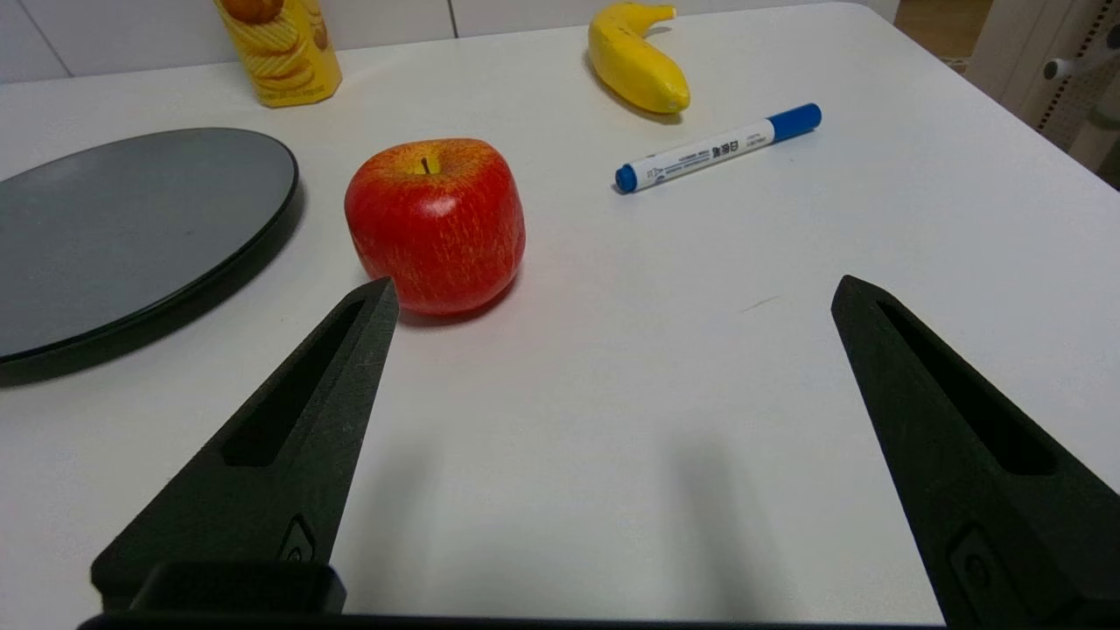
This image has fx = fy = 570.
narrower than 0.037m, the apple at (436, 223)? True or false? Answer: false
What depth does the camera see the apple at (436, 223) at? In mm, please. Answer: 224mm
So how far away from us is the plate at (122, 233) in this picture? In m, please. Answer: 0.318m
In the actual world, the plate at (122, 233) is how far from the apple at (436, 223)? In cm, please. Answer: 22.0cm
